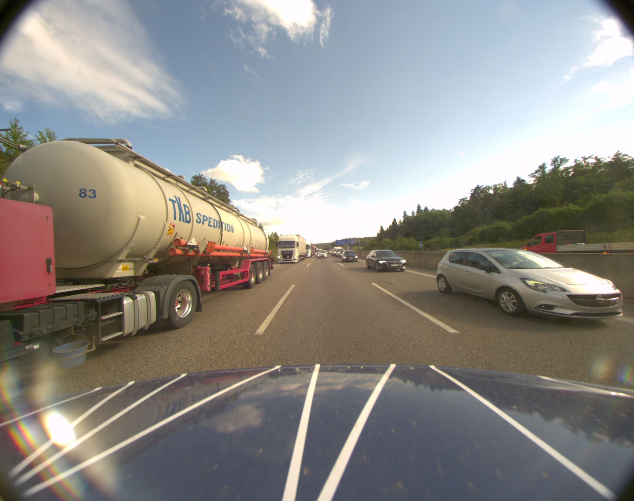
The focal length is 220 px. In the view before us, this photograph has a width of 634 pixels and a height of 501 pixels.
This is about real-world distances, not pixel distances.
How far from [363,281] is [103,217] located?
9.84m

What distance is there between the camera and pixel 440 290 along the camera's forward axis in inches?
288

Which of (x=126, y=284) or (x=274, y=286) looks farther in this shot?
(x=274, y=286)

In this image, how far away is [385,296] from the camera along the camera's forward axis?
772cm

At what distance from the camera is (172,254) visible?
4.98 metres

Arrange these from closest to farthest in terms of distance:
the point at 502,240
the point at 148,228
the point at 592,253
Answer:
the point at 148,228 < the point at 592,253 < the point at 502,240

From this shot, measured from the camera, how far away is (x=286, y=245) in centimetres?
3052

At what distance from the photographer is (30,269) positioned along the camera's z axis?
251cm

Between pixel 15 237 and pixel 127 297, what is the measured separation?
2261 mm

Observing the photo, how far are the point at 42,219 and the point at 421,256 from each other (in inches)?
749

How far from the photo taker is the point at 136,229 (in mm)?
3798

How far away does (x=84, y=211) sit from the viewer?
3319 millimetres

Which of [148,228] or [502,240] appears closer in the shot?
[148,228]

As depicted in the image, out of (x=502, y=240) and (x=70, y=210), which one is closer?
(x=70, y=210)

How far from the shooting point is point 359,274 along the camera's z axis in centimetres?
1459

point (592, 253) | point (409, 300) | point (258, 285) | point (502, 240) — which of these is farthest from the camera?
point (502, 240)

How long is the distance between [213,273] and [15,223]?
298 inches

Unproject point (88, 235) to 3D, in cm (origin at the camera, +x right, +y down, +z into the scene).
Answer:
(-347, -26, 335)

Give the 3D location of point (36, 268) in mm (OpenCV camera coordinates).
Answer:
(-3251, 178, 2564)

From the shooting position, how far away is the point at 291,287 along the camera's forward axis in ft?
33.3

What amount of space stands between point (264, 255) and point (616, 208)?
4484 cm

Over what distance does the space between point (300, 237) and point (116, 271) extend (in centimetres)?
2856

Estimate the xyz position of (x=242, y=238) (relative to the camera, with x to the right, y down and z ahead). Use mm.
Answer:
(-3070, -571, 8975)
